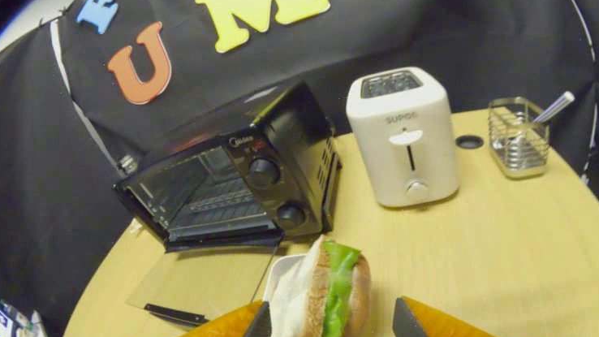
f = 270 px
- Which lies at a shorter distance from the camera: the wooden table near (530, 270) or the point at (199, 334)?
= point at (199, 334)
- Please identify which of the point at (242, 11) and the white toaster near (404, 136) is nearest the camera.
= white toaster near (404, 136)
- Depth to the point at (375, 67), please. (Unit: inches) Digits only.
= 23.3
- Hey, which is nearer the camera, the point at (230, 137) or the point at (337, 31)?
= point at (230, 137)
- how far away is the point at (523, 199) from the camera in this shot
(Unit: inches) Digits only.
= 9.5
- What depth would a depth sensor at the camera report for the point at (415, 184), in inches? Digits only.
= 11.6
